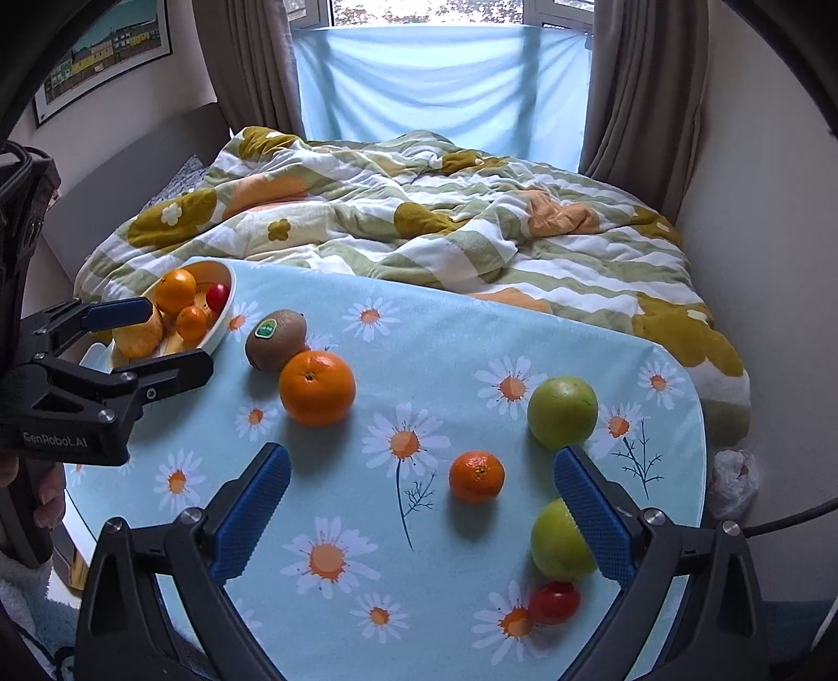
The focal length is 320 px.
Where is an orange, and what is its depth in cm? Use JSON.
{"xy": [315, 381], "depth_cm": 21.4}
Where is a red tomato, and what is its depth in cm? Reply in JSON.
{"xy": [554, 604], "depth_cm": 13.8}
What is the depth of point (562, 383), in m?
0.206
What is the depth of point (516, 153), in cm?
116.5
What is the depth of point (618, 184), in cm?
96.5
